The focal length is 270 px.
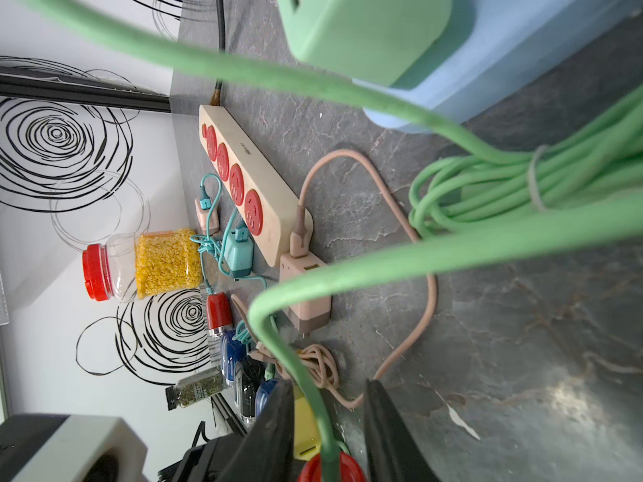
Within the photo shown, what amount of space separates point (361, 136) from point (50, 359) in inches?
32.13

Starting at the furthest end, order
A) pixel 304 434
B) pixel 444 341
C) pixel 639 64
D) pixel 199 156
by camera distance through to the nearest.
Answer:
pixel 199 156 → pixel 304 434 → pixel 444 341 → pixel 639 64

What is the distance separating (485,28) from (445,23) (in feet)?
0.048

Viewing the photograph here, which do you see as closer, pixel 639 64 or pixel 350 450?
pixel 639 64

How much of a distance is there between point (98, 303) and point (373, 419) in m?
0.800

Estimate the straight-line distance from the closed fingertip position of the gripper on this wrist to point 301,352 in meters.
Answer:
0.148

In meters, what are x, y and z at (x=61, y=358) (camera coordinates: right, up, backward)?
(-0.575, -0.242, -0.612)

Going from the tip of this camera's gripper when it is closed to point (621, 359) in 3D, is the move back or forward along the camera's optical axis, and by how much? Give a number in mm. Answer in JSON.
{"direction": "back", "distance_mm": 17}

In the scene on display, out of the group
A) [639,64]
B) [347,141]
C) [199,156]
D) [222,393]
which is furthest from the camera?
[222,393]

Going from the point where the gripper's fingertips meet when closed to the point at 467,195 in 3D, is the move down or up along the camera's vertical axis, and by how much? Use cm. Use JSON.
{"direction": "up", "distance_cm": 6.4}

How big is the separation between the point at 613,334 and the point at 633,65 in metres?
0.070

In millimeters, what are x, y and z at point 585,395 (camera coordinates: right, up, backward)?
(87, -47, -87)

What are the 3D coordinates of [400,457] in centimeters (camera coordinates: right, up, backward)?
(1.8, -4.6, -6.1)

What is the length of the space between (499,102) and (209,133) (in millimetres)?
294

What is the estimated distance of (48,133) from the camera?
64.4cm

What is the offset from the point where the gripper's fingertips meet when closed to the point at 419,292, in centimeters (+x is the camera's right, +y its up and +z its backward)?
(4.7, 2.6, -4.1)

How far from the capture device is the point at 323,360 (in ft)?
0.668

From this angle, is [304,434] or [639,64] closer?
[639,64]

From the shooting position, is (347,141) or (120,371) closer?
(347,141)

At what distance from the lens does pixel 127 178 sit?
0.714 metres

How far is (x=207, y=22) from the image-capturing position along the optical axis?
0.365 meters

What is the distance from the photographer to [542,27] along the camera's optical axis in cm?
6.3

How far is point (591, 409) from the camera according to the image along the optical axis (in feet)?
0.281

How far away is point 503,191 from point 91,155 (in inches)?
34.88

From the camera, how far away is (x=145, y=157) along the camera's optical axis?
2.425 ft

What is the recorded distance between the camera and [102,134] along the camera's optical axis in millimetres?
698

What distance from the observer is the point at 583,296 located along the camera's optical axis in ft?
0.275
